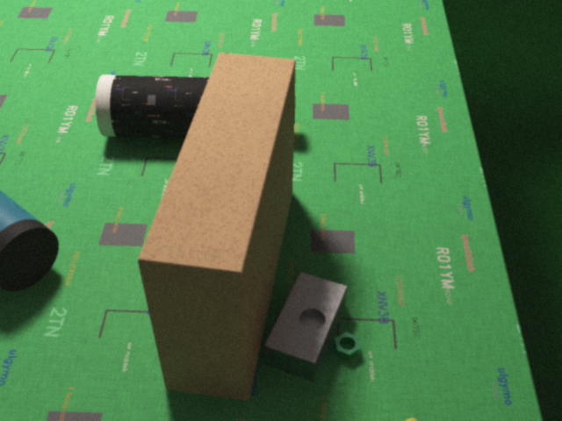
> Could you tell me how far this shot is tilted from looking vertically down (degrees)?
Approx. 44 deg
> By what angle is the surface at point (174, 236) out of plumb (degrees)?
Approx. 90 deg
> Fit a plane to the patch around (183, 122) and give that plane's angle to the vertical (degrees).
Approx. 9 deg
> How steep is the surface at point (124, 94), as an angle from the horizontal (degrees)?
Approx. 30 deg
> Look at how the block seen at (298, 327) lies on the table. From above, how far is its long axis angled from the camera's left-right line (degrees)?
Approx. 68 deg
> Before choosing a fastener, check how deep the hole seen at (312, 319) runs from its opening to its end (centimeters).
Approx. 0.7 cm
